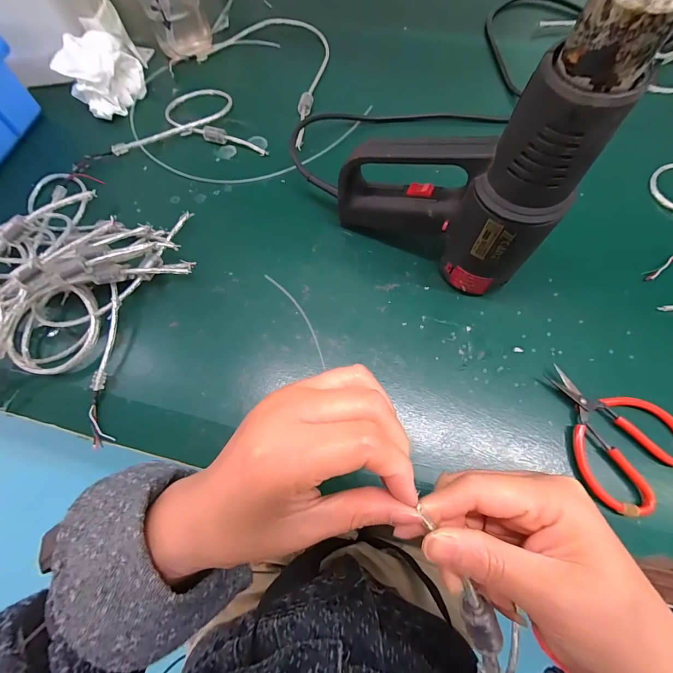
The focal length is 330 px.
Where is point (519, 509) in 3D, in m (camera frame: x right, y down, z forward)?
(0.080, 0.076, 0.144)

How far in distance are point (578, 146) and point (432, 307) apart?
0.17 m

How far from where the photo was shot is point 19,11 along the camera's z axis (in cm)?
46.6

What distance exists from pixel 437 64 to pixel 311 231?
0.49 meters

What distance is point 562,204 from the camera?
22.7cm

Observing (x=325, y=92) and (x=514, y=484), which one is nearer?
(x=514, y=484)

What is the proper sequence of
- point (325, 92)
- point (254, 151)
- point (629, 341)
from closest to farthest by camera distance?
1. point (629, 341)
2. point (254, 151)
3. point (325, 92)

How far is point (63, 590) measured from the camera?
156mm

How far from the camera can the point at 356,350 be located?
12.23 inches

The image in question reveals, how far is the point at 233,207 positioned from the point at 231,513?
1.084ft

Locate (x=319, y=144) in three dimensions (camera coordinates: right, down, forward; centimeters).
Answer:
(-2.0, -23.4, 40.3)

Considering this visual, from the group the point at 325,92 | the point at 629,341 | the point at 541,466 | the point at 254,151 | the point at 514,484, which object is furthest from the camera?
the point at 325,92

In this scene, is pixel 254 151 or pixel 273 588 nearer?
pixel 273 588

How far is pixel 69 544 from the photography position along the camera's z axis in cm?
16.6

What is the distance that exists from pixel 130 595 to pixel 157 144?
45.4 centimetres

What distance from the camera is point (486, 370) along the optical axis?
0.981 ft

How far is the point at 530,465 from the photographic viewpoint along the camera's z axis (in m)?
0.27

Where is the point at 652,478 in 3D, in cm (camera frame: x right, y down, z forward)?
(24.9, 11.2, 26.1)

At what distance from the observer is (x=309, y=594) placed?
341 millimetres

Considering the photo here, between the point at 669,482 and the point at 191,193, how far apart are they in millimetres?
527

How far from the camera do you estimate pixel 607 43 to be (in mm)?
148

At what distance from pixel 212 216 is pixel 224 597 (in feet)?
1.11

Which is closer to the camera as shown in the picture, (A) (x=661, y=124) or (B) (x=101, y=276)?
(B) (x=101, y=276)
